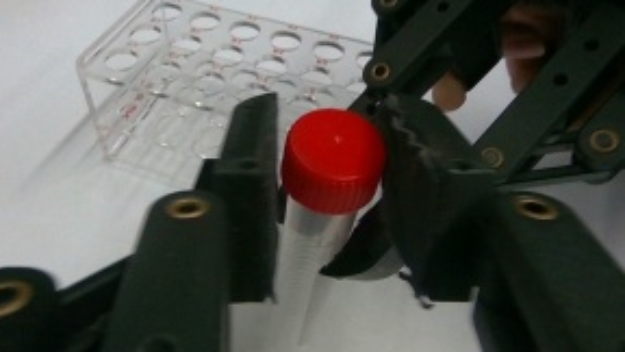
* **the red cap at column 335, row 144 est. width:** 2.0 centimeters
